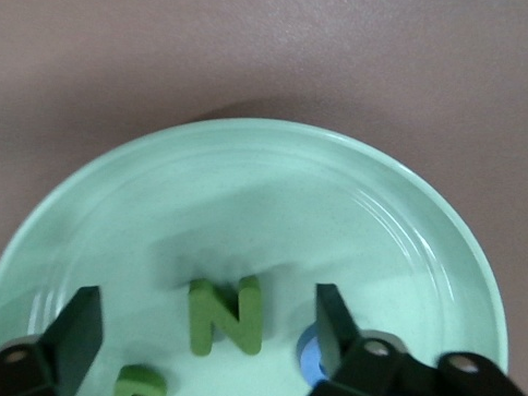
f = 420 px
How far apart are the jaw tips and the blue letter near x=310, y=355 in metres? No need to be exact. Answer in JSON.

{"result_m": 0.05}

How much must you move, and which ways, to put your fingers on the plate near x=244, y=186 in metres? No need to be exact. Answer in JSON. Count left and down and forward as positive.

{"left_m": -0.01, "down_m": -0.04, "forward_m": 0.01}

